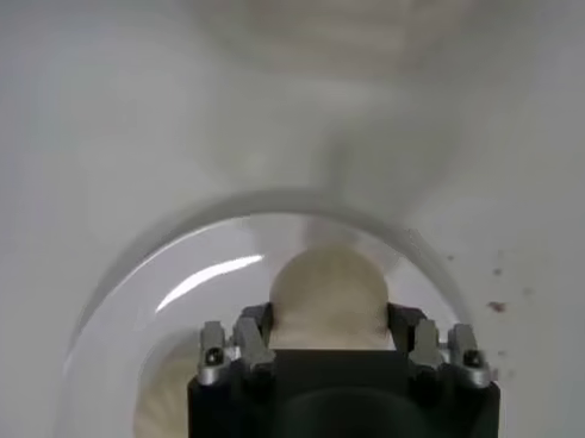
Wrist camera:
Say the depth of the spot at (14, 237).
Options: 63.5 centimeters | 237.8 centimeters | 122.9 centimeters | 32.8 centimeters
32.8 centimeters
So how far away from us is the spot at (284, 170) in this picture?
Options: 72.8 centimeters | 34.4 centimeters
34.4 centimeters
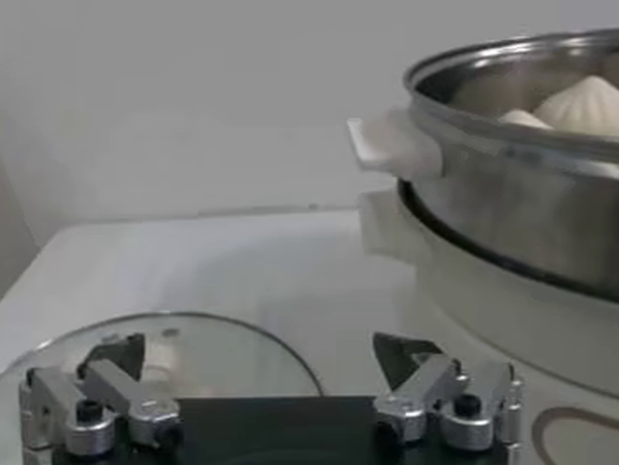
Say the depth of the spot at (160, 186).
Options: 36.0 centimeters | 70.1 centimeters
70.1 centimeters
So how far away from us is the spot at (214, 294) in this picture?
Options: 55.6 centimeters | 426.0 centimeters | 216.2 centimeters | 109.7 centimeters
55.6 centimeters
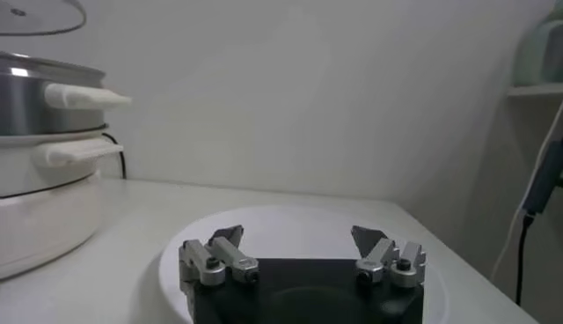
Say the depth of the spot at (252, 253).
Options: 39.3 centimeters | 67.8 centimeters
39.3 centimeters
So how far away from us is the spot at (39, 254) in this picture?
Options: 14.9 centimeters | 64.2 centimeters | 133.3 centimeters | 31.0 centimeters
31.0 centimeters
